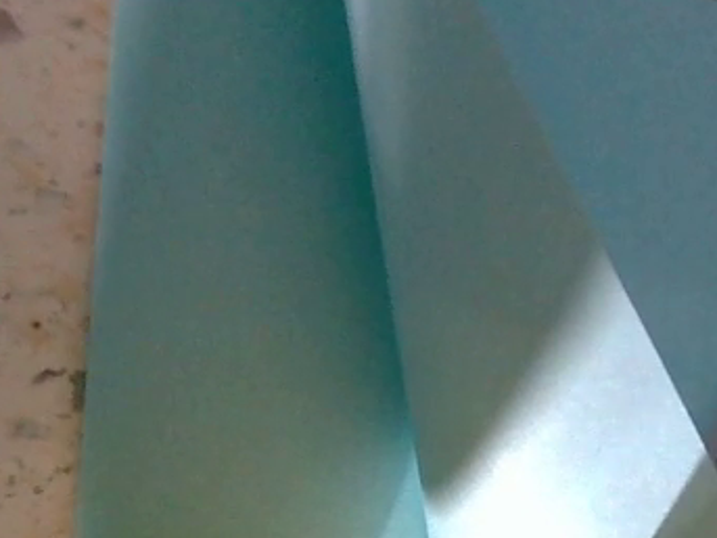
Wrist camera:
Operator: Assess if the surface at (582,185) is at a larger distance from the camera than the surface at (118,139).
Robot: yes
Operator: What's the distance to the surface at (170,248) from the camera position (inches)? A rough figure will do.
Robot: 3
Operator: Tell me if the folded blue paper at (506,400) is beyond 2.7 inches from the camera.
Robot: yes
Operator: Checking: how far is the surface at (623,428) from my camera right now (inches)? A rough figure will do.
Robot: 4
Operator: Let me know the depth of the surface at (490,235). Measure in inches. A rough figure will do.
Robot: 3
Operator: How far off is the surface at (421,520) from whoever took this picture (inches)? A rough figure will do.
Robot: 4
